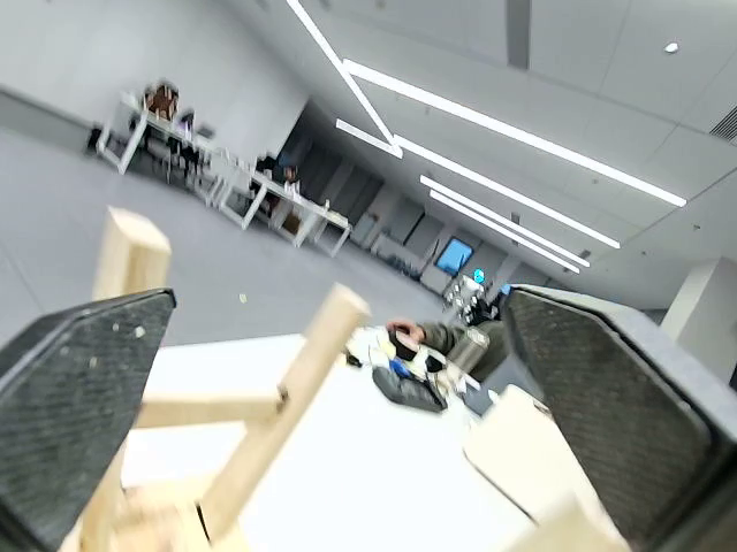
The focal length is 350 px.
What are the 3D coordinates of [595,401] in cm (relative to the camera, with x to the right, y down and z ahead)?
(4.7, 2.3, 7.1)

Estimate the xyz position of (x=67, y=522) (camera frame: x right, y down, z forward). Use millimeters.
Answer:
(-59, 48, 69)

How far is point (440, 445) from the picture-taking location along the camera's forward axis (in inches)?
26.52

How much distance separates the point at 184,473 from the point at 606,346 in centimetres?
37.9

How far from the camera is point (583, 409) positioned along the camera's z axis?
0.07 metres

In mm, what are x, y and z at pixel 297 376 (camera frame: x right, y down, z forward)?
(-47, 65, 252)

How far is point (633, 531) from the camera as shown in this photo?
2.58 inches

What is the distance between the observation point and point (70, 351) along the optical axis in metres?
0.07

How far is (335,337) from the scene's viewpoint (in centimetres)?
24.1

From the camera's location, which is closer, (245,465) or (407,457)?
(245,465)

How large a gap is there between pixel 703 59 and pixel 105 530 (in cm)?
296.1

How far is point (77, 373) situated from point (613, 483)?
4.32 inches

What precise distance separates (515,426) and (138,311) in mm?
728

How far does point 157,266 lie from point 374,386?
64.2cm

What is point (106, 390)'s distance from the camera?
77mm

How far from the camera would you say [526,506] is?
63.3cm

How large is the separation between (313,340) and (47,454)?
0.614 ft

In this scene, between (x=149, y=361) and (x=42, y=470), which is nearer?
(x=42, y=470)

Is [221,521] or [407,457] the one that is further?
[407,457]

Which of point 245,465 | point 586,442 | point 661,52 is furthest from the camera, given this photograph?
point 661,52

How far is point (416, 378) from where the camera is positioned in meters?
0.81

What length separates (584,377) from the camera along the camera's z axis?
0.07 m

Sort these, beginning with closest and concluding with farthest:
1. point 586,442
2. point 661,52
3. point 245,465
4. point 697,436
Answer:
point 697,436 → point 586,442 → point 245,465 → point 661,52
